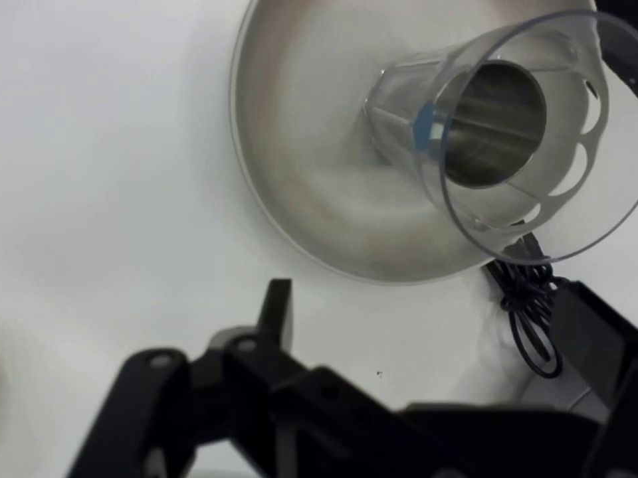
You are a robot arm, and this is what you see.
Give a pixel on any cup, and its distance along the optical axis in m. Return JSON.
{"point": [430, 127], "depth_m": 0.184}
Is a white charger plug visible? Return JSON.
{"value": false}
